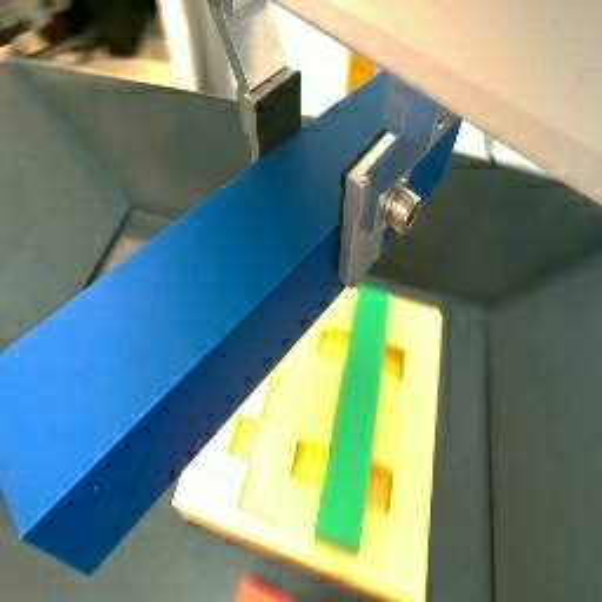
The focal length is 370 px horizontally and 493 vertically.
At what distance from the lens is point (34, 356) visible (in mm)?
90

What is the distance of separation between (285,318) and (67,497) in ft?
0.214

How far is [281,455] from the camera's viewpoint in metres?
0.362

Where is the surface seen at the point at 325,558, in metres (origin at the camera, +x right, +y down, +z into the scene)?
(0.027, 0.167, 0.315)

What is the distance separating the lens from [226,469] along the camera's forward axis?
34.9 centimetres

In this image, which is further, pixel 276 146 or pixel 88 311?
pixel 276 146

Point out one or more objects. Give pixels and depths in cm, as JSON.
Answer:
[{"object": "board", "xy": [295, 436], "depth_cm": 36.8}]

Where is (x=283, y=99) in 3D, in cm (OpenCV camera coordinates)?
(-0.4, -5.6, 13.6)

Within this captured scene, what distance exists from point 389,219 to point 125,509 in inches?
3.76

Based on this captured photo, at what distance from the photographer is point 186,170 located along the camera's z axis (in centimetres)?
51.1

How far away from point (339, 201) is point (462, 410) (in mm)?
384

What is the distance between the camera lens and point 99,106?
492mm

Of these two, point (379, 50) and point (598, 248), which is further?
point (598, 248)

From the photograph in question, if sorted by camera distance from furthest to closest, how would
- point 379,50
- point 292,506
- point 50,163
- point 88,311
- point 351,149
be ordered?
1. point 50,163
2. point 292,506
3. point 351,149
4. point 88,311
5. point 379,50

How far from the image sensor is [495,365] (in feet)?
1.453

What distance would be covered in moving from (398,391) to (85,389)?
13.40 inches

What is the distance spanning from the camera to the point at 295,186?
0.124 metres

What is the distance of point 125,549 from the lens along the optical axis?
0.367 meters
